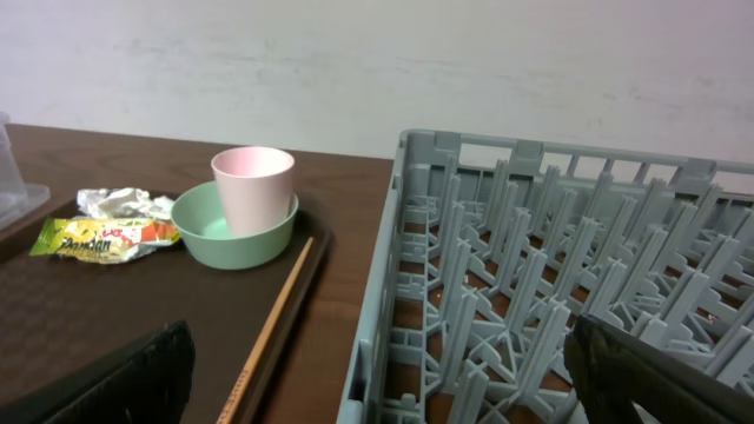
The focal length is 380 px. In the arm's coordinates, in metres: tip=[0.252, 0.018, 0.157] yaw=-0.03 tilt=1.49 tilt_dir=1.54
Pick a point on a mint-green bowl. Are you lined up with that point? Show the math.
Mint-green bowl: pixel (226, 252)
Spot straight below the gripper: below the picture
Offset right in the picture: about -0.125 m
Offset up in the picture: about 0.207 m
Picture right, in the arm's axes = (cos(yaw), sin(yaw)) = (cos(-0.03), sin(-0.03)) = (1.000, -0.030)
Picture up, in the arm's axes = (-sin(yaw), cos(yaw)) = (0.030, 1.000)
Move = offset right * picture right + offset up * picture up = -0.125 * (1.000, -0.030) + 0.207 * (0.030, 1.000) = (-0.119, 0.211) m
Goal = tip + move = (0.252, 0.018) + (-0.119, 0.211) = (0.133, 0.229) m
Length of the move = sqrt((-0.119)^2 + 0.211^2) = 0.242 m
Lined up (within 0.02 m)? 0.242 >= 0.02, so no
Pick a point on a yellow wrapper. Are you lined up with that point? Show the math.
Yellow wrapper: pixel (98, 240)
Spot straight below the gripper: below the picture
Offset right in the picture: about -0.257 m
Offset up in the picture: about 0.230 m
Picture right, in the arm's axes = (cos(yaw), sin(yaw)) = (cos(-0.03), sin(-0.03)) = (1.000, -0.030)
Picture up, in the arm's axes = (-sin(yaw), cos(yaw)) = (0.030, 1.000)
Move = offset right * picture right + offset up * picture up = -0.257 * (1.000, -0.030) + 0.230 * (0.030, 1.000) = (-0.250, 0.238) m
Goal = tip + move = (0.252, 0.018) + (-0.250, 0.238) = (0.002, 0.256) m
Length of the move = sqrt((-0.250)^2 + 0.238^2) = 0.345 m
Lined up (within 0.02 m)? 0.345 >= 0.02, so no
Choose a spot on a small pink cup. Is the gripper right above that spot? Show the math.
Small pink cup: pixel (255, 187)
Spot straight below the gripper: below the picture
Offset right in the picture: about -0.104 m
Offset up in the picture: about 0.237 m
Picture right, in the arm's axes = (cos(yaw), sin(yaw)) = (cos(-0.03), sin(-0.03)) = (1.000, -0.030)
Picture up, in the arm's axes = (-sin(yaw), cos(yaw)) = (0.030, 1.000)
Move = offset right * picture right + offset up * picture up = -0.104 * (1.000, -0.030) + 0.237 * (0.030, 1.000) = (-0.097, 0.240) m
Goal = tip + move = (0.252, 0.018) + (-0.097, 0.240) = (0.155, 0.258) m
Length of the move = sqrt((-0.097)^2 + 0.240^2) = 0.259 m
Lined up (within 0.02 m)? 0.259 >= 0.02, so no
